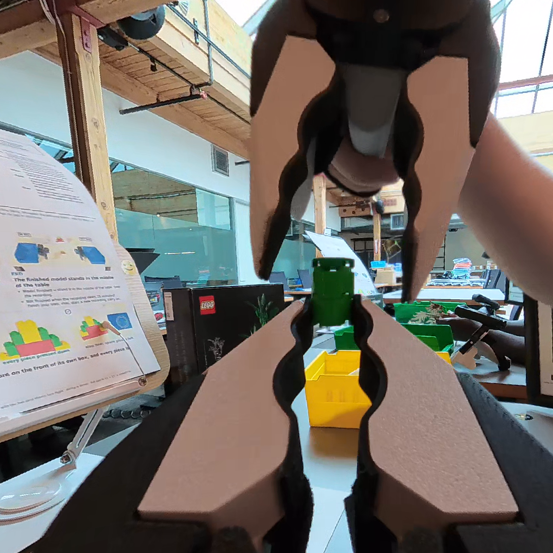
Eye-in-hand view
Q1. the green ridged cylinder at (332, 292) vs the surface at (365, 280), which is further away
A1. the surface at (365, 280)

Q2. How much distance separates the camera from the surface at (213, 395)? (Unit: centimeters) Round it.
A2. 9 cm

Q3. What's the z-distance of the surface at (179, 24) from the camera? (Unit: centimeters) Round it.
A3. 426 cm

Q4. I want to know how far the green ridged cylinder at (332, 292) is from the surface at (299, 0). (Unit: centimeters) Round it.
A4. 13 cm

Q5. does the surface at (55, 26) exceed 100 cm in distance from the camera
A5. yes

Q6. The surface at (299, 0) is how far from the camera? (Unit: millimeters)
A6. 180 mm

